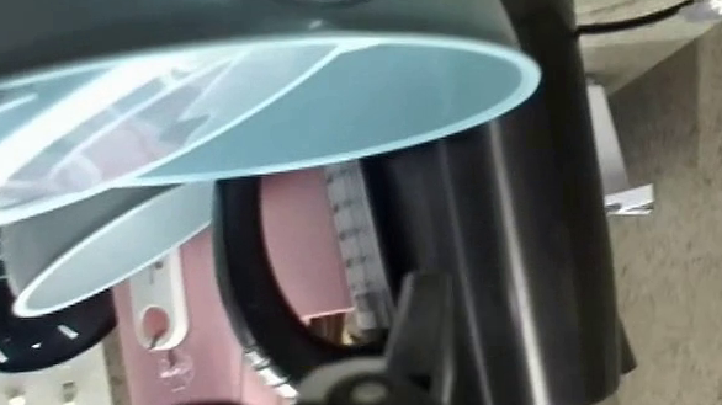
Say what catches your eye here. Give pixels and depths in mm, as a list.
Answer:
- dark electric kettle (527, 268): 463 mm
- light-blue bowl (402, 100): 417 mm

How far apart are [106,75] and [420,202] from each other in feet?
0.805

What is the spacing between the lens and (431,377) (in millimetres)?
127

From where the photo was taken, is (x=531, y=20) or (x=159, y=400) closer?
(x=531, y=20)

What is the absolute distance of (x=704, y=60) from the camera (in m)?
0.696

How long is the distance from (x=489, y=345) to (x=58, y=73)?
0.923 feet

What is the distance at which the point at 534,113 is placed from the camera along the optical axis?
469mm

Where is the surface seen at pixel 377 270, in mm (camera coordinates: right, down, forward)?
(9, 35, 466)

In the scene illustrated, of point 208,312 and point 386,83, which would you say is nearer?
point 386,83

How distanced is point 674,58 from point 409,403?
2.293 feet

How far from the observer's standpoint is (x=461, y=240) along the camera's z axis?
46.7cm

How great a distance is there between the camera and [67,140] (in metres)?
0.340

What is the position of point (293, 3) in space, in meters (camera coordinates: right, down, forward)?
(-0.016, -0.052, 0.242)

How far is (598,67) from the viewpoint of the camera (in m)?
0.774

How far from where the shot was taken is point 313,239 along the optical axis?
514 millimetres

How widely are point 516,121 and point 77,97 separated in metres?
0.265

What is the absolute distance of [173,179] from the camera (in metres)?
0.434
